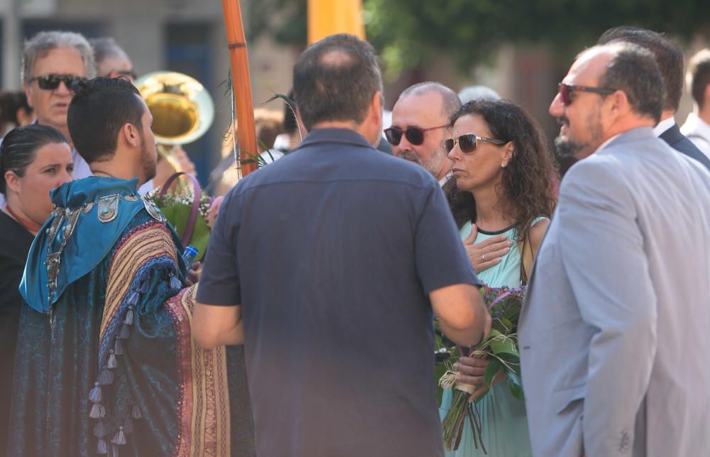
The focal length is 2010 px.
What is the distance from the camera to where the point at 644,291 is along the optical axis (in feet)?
17.1

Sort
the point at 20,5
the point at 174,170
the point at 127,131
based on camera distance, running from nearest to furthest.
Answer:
the point at 127,131, the point at 174,170, the point at 20,5

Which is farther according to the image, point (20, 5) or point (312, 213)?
point (20, 5)

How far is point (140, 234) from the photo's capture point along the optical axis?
6957 mm

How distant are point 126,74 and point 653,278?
7320 millimetres

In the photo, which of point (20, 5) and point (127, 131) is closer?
point (127, 131)

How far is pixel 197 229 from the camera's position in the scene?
8492mm

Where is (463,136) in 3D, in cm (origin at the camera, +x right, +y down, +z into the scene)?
(42, -35, 768)

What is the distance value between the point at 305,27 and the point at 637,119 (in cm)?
2466

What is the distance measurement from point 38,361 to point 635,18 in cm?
1888

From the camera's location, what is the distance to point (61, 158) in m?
8.29

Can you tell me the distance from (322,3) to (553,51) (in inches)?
535

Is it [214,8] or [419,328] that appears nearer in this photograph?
[419,328]

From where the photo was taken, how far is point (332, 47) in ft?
18.7

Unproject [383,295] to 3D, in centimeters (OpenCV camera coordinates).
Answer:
(8, 18, 557)

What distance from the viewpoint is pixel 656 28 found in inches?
987

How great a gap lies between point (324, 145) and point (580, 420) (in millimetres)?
1060

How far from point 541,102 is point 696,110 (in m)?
28.1

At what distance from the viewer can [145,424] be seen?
693 cm

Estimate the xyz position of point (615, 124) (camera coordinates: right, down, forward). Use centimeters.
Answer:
(74, -30, 574)

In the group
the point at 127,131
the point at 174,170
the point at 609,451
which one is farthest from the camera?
the point at 174,170

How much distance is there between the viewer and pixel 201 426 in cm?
694

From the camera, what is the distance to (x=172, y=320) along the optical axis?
686 centimetres
